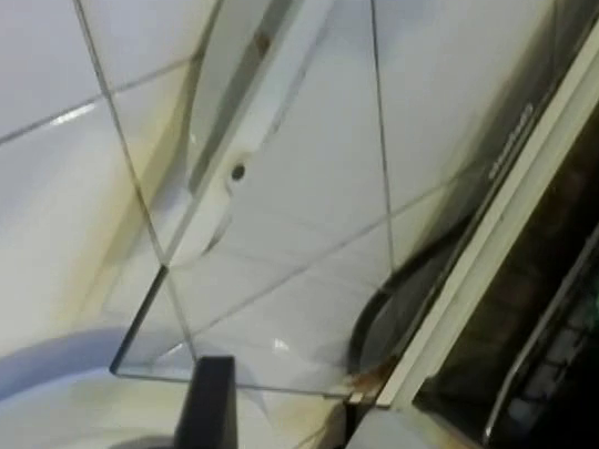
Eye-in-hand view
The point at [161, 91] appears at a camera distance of 10.9 inches.
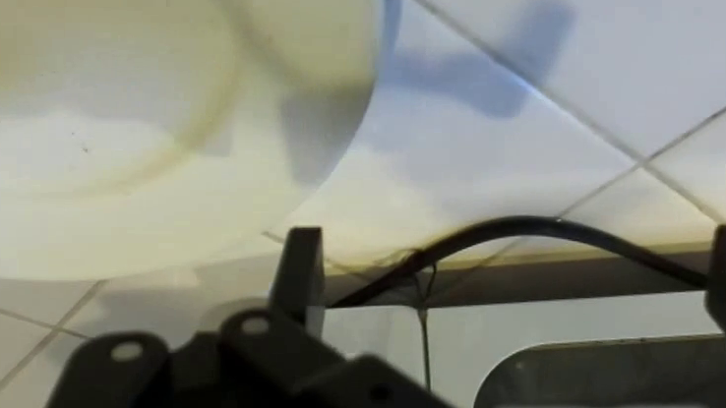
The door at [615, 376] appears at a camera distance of 9.9 inches.
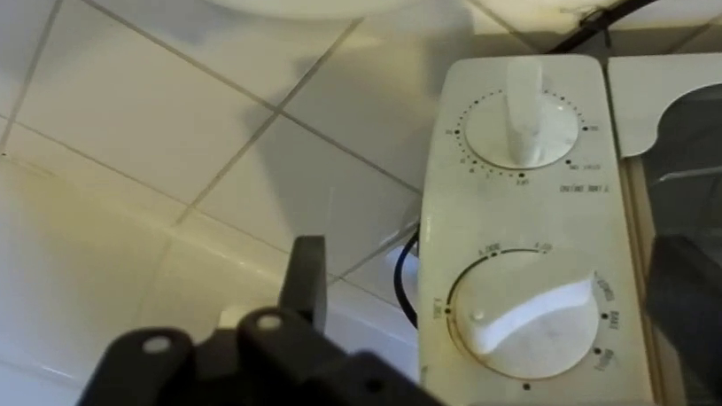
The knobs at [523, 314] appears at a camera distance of 7.1 inches.
